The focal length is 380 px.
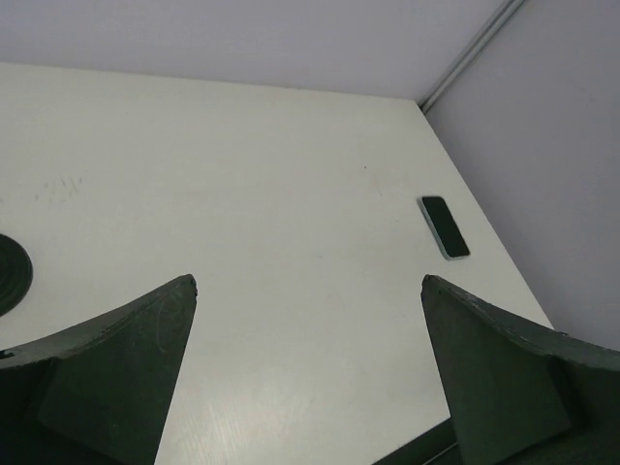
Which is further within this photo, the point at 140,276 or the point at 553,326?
the point at 553,326

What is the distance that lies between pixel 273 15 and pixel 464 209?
1.843ft

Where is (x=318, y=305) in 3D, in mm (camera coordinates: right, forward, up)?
(9, 578, -102)

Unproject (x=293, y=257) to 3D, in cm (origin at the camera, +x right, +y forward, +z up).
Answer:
(-3.0, 60.2, -2.9)

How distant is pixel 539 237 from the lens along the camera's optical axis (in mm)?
853

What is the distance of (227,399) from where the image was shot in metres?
0.461

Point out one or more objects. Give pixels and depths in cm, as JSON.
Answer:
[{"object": "phone stand", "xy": [10, 271], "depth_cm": 41.6}]

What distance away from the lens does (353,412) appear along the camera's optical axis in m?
0.521

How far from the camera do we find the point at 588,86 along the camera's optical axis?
2.404ft

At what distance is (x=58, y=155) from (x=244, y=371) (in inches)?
15.27

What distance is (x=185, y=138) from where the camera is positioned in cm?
62.3

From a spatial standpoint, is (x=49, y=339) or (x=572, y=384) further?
(x=49, y=339)

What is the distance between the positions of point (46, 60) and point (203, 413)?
577 mm

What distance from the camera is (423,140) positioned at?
0.925 m

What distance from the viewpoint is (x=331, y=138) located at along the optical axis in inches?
30.83

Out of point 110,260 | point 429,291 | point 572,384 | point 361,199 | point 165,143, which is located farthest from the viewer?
point 361,199

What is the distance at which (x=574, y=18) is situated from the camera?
0.734 m

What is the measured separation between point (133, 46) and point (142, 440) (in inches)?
26.56
